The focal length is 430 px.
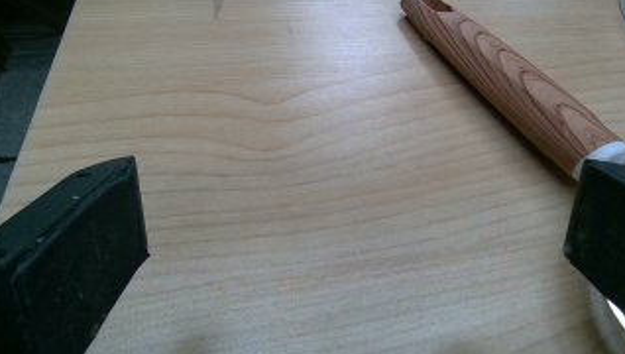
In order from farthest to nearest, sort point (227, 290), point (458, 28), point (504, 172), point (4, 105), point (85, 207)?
1. point (4, 105)
2. point (458, 28)
3. point (504, 172)
4. point (227, 290)
5. point (85, 207)

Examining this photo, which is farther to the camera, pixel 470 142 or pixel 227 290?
pixel 470 142

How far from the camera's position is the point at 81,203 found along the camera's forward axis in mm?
71

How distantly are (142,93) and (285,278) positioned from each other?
100 millimetres

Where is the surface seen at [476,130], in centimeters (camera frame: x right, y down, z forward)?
(6.3, -1.8, 16.3)

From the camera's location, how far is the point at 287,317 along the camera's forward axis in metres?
0.12

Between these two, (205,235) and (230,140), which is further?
(230,140)

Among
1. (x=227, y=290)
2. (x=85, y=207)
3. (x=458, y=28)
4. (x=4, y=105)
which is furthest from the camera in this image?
(x=4, y=105)

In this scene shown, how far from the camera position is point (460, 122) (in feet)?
0.54

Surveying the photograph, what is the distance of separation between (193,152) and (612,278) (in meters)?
0.12

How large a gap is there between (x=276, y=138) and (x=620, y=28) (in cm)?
18.5

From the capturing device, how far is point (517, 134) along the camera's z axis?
162 millimetres

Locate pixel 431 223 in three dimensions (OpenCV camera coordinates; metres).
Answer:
(0.038, 0.015, 0.137)

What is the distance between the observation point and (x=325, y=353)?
0.366ft

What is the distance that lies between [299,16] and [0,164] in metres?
1.10

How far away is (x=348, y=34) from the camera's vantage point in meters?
0.20

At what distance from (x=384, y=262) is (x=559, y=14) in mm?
176

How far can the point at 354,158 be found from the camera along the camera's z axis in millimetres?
152

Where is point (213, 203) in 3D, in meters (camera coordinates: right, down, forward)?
(-0.032, 0.009, 0.139)

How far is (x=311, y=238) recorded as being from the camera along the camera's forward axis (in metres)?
0.13

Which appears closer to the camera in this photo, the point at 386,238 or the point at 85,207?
the point at 85,207

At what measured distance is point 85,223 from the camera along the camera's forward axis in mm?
70

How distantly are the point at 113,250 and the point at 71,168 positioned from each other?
84 millimetres
